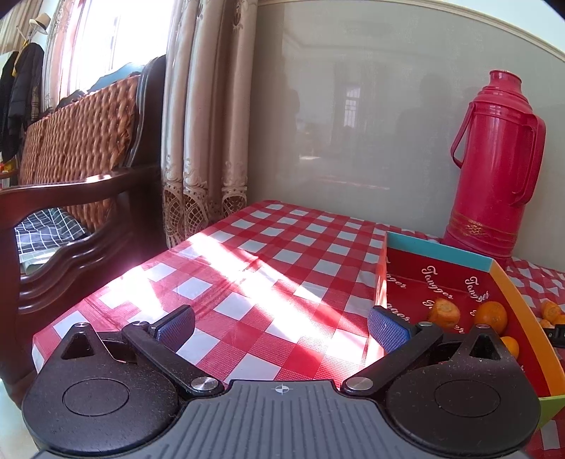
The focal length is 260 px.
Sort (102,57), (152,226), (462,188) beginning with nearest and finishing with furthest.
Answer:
(462,188)
(152,226)
(102,57)

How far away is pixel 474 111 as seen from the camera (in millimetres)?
314

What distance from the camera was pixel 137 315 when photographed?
215 mm

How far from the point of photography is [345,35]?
0.44 metres

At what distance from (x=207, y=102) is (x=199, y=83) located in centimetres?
4.6

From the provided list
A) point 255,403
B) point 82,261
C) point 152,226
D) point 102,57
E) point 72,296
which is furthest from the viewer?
point 102,57

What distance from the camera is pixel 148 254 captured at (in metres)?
0.64

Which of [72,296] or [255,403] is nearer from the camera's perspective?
[255,403]

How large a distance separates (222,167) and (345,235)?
327 millimetres

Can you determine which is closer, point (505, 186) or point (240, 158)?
point (505, 186)

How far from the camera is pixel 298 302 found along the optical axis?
26.4 centimetres

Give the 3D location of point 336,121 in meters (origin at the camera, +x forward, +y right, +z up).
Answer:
(0.525, 0.118, 0.265)

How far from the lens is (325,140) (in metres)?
0.55

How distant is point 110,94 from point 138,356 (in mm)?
849

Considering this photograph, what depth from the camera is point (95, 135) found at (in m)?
0.61

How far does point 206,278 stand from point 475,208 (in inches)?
16.64

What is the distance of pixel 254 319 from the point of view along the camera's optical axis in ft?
0.77

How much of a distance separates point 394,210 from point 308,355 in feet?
1.43

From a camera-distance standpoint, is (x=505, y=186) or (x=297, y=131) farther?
(x=297, y=131)

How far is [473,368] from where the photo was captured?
57mm

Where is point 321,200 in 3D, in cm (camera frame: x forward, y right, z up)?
(59.7, 9.0, 9.9)

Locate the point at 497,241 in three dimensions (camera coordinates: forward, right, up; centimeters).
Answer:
(33.3, 35.9, 0.3)

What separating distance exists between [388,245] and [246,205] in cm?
39.6
